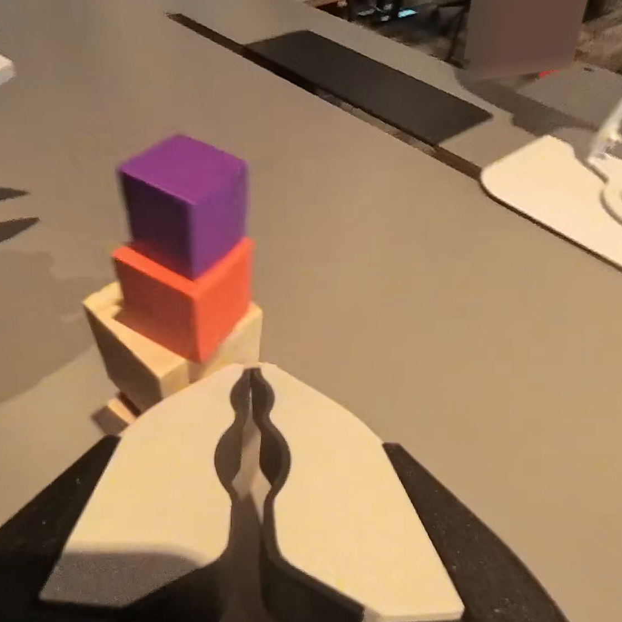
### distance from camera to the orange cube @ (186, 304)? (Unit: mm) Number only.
108

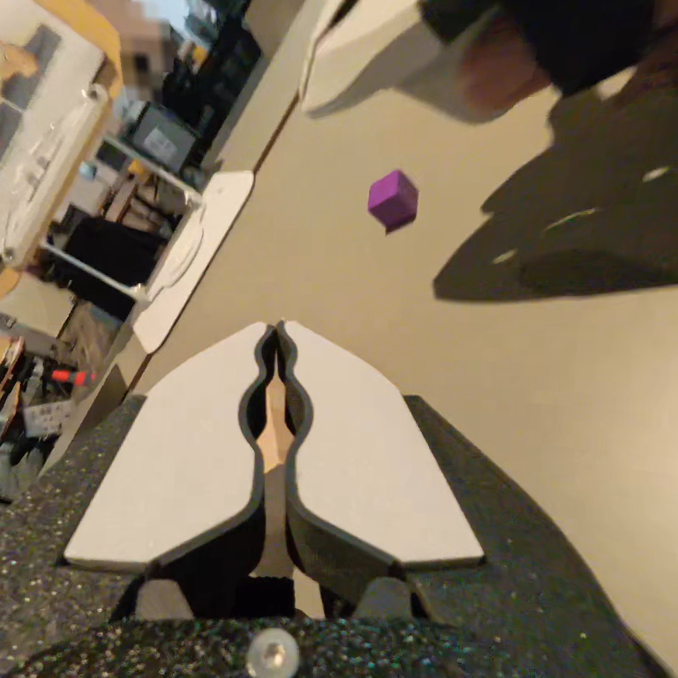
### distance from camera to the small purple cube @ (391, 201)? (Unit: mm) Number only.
248

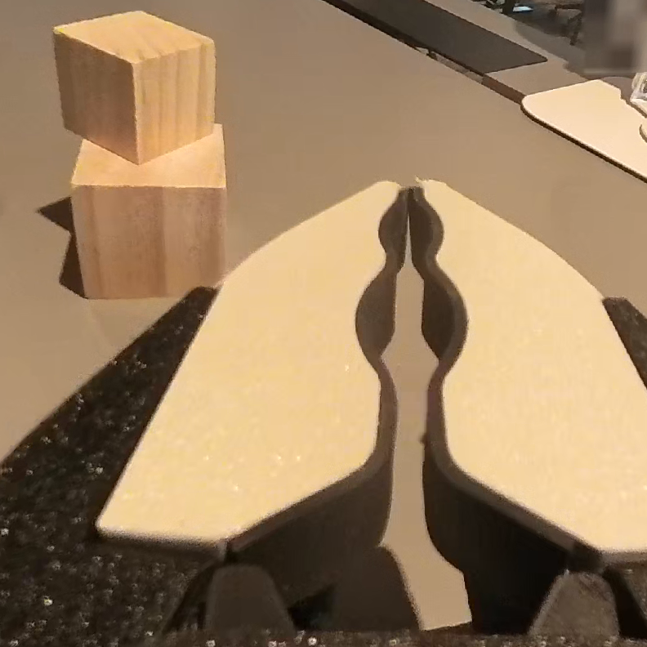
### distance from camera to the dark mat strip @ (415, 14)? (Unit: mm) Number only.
583

